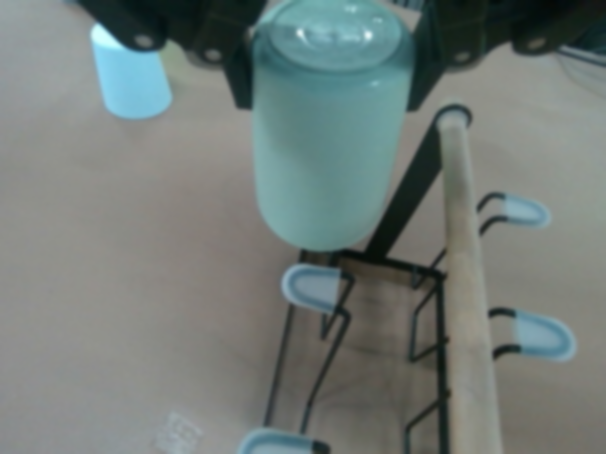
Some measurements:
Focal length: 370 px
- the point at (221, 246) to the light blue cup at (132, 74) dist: 0.211 m.
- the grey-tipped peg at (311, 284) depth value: 0.159 m.
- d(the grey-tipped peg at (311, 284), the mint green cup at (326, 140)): 0.064 m.
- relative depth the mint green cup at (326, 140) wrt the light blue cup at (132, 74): -0.256 m.
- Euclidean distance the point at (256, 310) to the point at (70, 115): 0.310 m.
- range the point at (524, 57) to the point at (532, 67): 0.029 m.
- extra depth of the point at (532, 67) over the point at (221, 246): 0.256 m.
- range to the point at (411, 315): 0.318 m.
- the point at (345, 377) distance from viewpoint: 0.282 m.
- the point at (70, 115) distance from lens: 0.405 m.
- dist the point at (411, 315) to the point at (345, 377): 0.082 m.
